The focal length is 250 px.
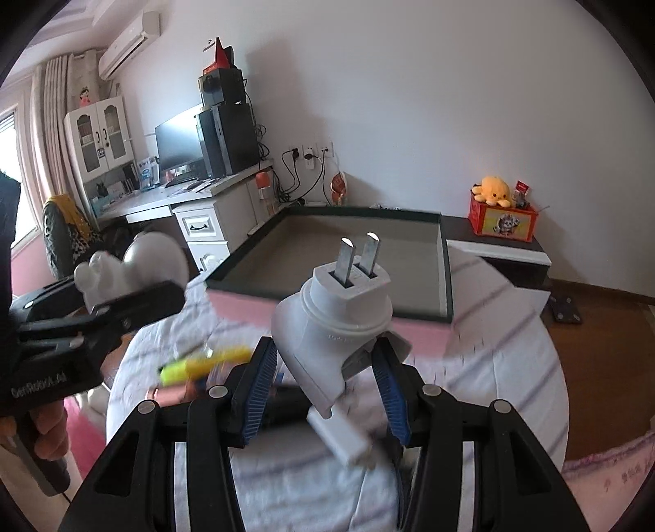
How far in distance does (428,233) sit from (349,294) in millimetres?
350

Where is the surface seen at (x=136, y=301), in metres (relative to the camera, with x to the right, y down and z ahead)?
(-0.083, 0.009, 0.091)

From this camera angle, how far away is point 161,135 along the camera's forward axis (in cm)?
122.8

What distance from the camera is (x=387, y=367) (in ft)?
0.29

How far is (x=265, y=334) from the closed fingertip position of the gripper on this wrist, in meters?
0.17

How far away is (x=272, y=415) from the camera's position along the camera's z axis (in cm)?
17.2

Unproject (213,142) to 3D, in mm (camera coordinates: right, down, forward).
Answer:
(-516, -657, 993)

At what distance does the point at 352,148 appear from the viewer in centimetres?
114.7

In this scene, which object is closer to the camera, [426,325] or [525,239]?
[426,325]

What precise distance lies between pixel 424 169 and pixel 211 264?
1.17 m

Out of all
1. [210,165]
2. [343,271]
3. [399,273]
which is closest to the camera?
[343,271]

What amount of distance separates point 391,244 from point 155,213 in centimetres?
125.6

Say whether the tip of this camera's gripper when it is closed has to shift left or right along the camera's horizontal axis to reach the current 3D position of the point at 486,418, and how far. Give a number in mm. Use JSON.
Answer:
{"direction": "right", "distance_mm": 51}

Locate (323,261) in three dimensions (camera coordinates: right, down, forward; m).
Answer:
(0.002, -0.029, 0.379)

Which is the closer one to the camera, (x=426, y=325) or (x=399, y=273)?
(x=426, y=325)

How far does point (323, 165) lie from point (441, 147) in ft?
2.03

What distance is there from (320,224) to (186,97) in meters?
1.64

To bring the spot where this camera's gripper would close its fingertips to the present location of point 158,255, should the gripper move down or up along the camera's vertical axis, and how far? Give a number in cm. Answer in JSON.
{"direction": "up", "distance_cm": 4.9}

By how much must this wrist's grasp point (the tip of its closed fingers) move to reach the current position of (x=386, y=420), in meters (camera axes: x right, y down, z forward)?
(0.051, 0.079, 0.052)

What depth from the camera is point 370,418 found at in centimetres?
18.6

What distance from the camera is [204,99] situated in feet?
2.94

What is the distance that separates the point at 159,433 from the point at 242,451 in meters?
0.15

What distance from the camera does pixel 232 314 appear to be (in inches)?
11.62

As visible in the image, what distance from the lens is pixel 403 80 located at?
853 mm

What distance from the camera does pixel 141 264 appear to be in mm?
104

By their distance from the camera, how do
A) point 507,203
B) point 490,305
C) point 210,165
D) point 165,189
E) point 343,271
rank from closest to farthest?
point 343,271 < point 490,305 < point 507,203 < point 210,165 < point 165,189

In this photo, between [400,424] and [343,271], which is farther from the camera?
[343,271]
